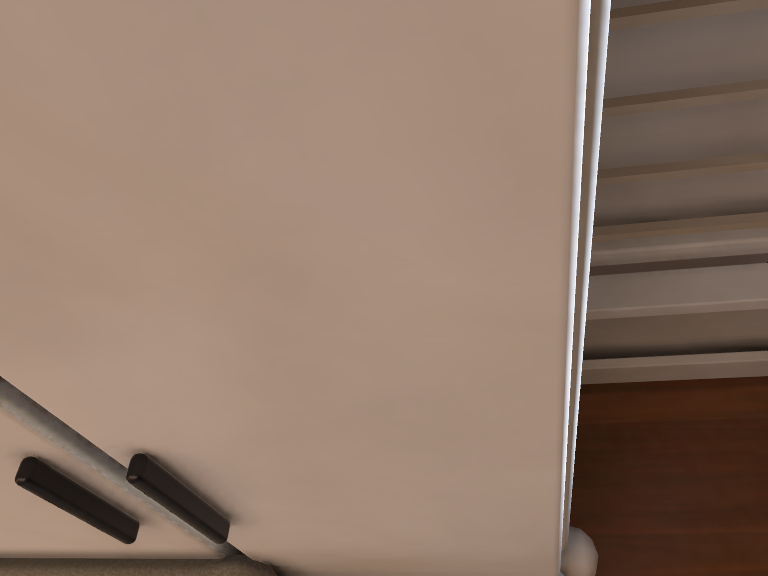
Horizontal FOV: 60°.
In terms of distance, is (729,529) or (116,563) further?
(729,529)

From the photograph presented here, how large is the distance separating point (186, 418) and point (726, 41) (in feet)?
3.226

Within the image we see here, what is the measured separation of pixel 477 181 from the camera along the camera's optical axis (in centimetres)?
32.0

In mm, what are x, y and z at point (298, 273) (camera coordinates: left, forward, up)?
(50, 388, 9)

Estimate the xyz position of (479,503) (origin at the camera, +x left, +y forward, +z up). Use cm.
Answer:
(-10.2, 70.4, -23.0)

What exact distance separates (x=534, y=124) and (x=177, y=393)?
1.199 ft

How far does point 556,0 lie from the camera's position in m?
0.243

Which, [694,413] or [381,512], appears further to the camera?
[694,413]

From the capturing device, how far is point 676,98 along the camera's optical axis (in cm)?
101.5

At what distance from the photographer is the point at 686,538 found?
5.227 ft

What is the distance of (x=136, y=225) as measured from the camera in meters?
0.361

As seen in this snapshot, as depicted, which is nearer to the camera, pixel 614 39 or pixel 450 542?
pixel 450 542

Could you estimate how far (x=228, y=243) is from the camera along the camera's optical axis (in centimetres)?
36.9

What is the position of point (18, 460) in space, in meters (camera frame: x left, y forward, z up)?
(0.372, 0.672, -0.175)

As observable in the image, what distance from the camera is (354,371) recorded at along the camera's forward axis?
0.482 metres

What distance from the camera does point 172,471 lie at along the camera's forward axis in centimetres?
67.4

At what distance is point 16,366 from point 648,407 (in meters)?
1.660

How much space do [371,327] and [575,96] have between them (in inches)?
8.13

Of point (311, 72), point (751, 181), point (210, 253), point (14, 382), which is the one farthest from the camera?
point (751, 181)

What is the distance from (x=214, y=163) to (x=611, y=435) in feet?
5.501

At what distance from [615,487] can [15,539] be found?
4.459 ft

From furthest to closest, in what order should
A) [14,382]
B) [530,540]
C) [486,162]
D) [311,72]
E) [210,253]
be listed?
1. [530,540]
2. [14,382]
3. [210,253]
4. [486,162]
5. [311,72]

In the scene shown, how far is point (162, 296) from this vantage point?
0.416 m
